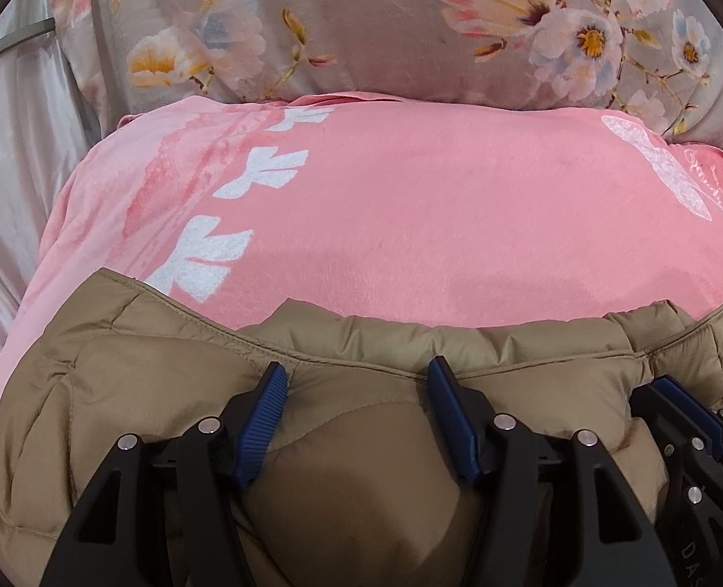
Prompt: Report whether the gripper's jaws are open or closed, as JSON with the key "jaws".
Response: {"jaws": "open"}

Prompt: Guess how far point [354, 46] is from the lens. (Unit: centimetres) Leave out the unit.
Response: 33.7

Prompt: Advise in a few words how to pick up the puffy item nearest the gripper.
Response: Pinch a fold of fabric, lift gently

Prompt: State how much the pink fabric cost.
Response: The photo can't show what the pink fabric cost.

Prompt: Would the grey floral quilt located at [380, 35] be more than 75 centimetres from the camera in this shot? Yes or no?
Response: no

